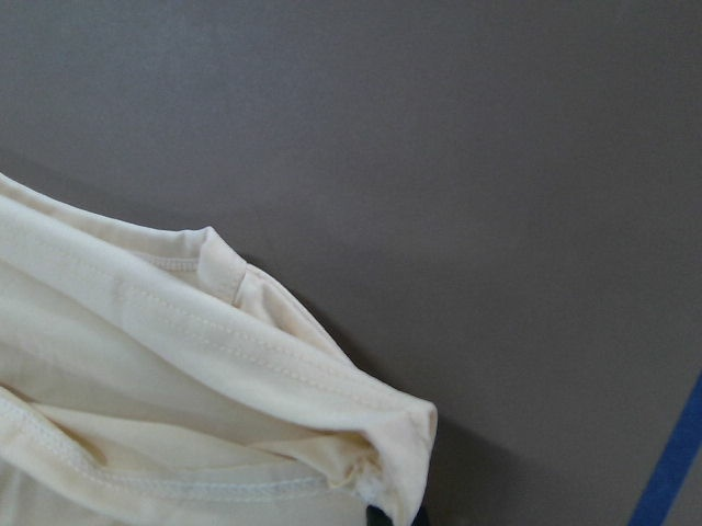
Report the point-to-point distance between the bunched hem @ (x=221, y=363) and the surface at (x=525, y=50). Use inches.
Answer: 6.5 inches
How far back from the lens is the bunched hem @ (x=221, y=363)? Use inches.
Answer: 7.3 inches
Guess how far the surface at (x=417, y=261) is from the lens. Use inches.
Answer: 7.9 inches
How far off is the surface at (x=321, y=129) from whoever took this picture? Use inches.
Answer: 8.3 inches
